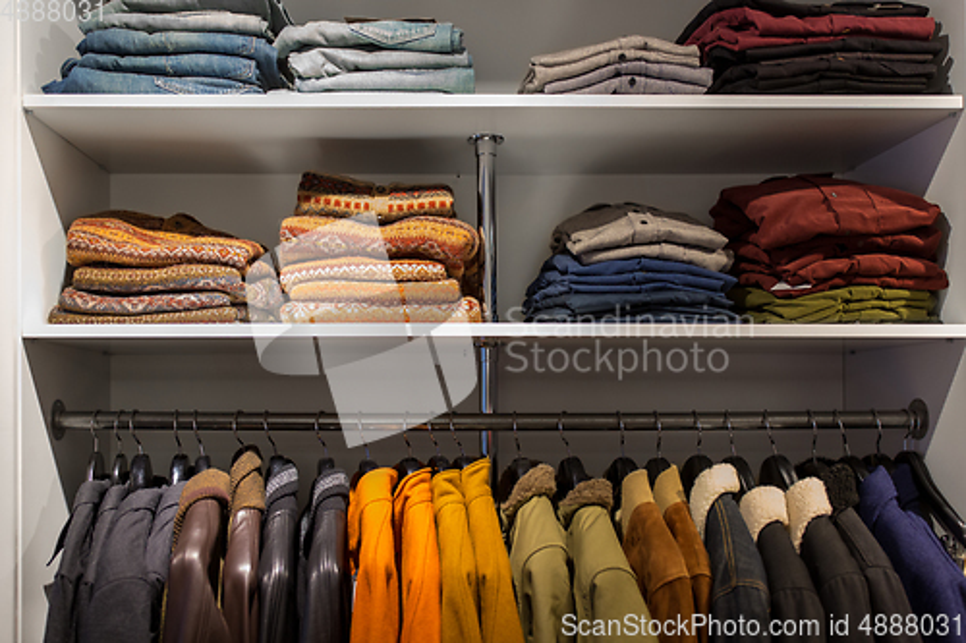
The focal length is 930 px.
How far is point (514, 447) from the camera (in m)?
1.738
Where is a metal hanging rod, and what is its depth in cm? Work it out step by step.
Position in the image: (499, 423)
Edge pixels: (51, 423), (924, 416)
Span in the image = sqrt((924 - 51)^2 + (423 - 416)^2) = 873 px
Physical span ≈ 142.9 cm
Distance from the camera = focal length * physical span / span in the image = 930 * 142.9 / 873 = 152.2 cm
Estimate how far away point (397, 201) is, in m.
1.496
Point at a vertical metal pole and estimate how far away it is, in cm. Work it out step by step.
Position in the image: (489, 273)
Edge pixels: (485, 134), (493, 474)
Span in the image = sqrt((493 - 485)^2 + (474 - 134)^2) = 340 px
Physical span ≈ 56.7 cm
Distance from the camera = focal length * physical span / span in the image = 930 * 56.7 / 340 = 155.1 cm
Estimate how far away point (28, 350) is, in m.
1.404
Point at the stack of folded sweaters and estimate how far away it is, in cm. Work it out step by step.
Position in the image: (831, 251)
Edge pixels: (715, 226), (943, 271)
Span in the image = sqrt((943 - 715)^2 + (271 - 226)^2) = 232 px
Physical span ≈ 37.1 cm
Distance from the camera = focal length * physical span / span in the image = 930 * 37.1 / 232 = 148.7 cm
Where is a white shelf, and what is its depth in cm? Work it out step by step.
Position in the image: (464, 116)
Edge pixels: (31, 124), (959, 109)
Span in the image = sqrt((959 - 31)^2 + (124 - 109)^2) = 928 px
Physical span ≈ 151.9 cm
Distance from the camera = focal length * physical span / span in the image = 930 * 151.9 / 928 = 152.2 cm
